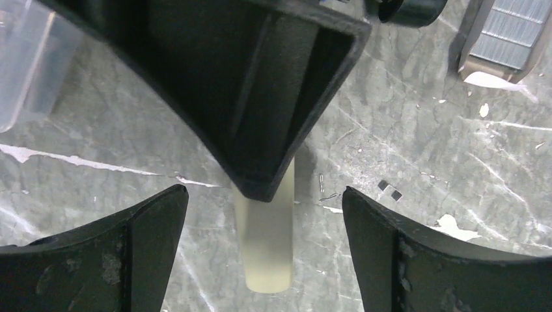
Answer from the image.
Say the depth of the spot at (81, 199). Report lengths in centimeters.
18.5
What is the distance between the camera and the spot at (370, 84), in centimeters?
17.1
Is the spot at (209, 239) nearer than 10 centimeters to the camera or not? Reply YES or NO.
NO.
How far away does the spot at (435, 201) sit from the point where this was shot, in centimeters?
19.1
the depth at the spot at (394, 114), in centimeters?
17.6
